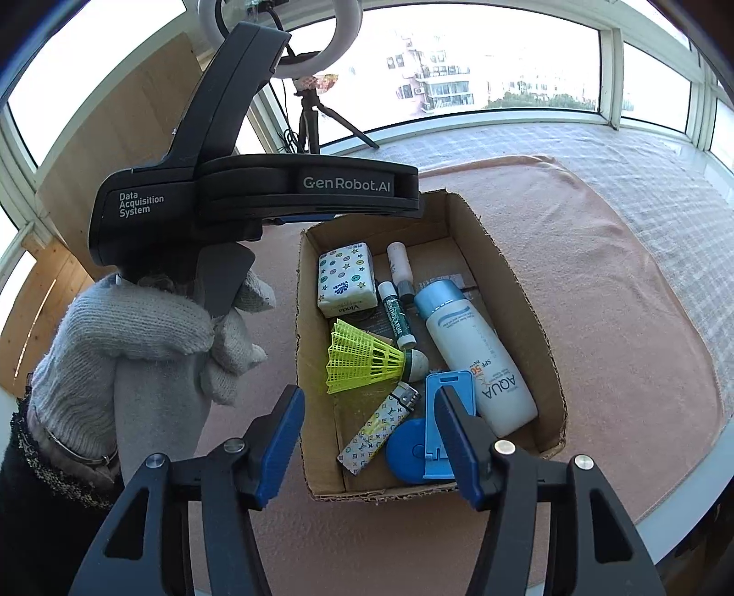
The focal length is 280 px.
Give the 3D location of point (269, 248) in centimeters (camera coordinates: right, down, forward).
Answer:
(-14.8, -10.5, 39.9)

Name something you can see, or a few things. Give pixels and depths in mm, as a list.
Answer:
- soft pink cloth (596, 274): 239 mm

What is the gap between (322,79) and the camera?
1.086 feet

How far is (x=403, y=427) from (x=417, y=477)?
40 mm

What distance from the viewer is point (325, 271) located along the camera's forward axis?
11.12 inches

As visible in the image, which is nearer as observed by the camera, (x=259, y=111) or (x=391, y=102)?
(x=259, y=111)

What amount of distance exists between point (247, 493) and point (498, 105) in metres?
0.771

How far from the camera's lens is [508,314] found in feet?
0.691

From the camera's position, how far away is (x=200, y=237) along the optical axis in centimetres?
8.4

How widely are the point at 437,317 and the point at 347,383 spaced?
0.090 m

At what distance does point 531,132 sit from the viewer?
1.457 ft

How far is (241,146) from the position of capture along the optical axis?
49.3 cm

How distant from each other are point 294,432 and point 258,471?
0.031m

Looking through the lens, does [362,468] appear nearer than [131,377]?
No

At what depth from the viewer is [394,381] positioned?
23.3cm

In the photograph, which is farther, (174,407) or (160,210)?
(174,407)

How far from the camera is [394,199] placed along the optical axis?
101 millimetres

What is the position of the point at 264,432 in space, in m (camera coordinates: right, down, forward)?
(-0.034, 0.037, 0.083)
